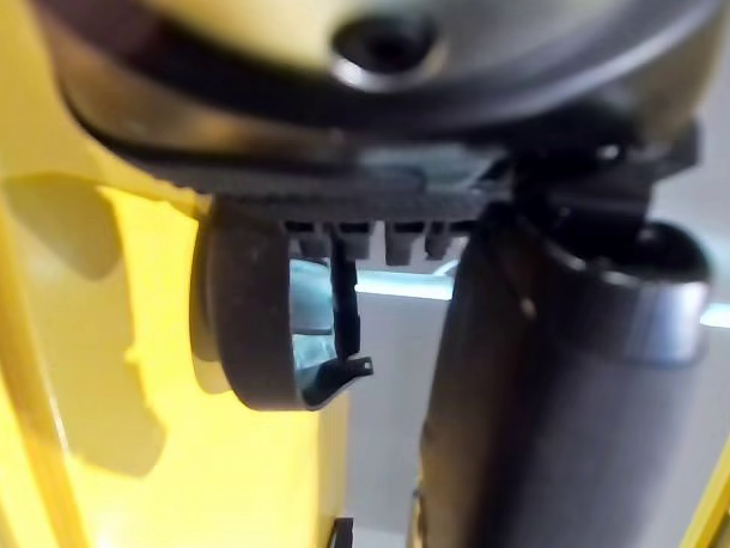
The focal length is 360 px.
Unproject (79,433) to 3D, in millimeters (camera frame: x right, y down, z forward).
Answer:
(-83, 47, 105)

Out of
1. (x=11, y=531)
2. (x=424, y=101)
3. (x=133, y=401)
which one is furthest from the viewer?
(x=133, y=401)

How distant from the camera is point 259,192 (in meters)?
0.06

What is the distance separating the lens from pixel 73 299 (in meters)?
0.10

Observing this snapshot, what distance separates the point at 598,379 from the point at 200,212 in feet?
0.50

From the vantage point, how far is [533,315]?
49mm

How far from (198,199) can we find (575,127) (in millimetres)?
141

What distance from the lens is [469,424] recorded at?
61mm

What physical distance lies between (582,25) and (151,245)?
0.14 metres

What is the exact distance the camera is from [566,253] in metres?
0.05

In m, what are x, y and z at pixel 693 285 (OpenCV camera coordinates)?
(0.040, 0.001, 0.042)

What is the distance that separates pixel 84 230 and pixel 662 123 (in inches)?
5.21

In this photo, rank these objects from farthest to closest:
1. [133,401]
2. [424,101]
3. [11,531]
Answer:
[133,401] > [11,531] > [424,101]

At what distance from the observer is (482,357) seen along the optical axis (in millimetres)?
58

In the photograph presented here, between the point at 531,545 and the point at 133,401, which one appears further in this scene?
the point at 133,401

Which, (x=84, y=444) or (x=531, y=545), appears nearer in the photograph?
(x=531, y=545)

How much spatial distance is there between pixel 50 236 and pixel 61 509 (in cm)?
7.7

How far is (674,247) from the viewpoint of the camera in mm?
50

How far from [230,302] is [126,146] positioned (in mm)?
95

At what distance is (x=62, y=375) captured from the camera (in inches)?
3.90

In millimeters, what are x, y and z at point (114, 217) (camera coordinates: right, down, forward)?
(-76, -17, 114)

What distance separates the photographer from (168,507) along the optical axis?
5.79 inches

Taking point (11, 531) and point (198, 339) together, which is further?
point (198, 339)
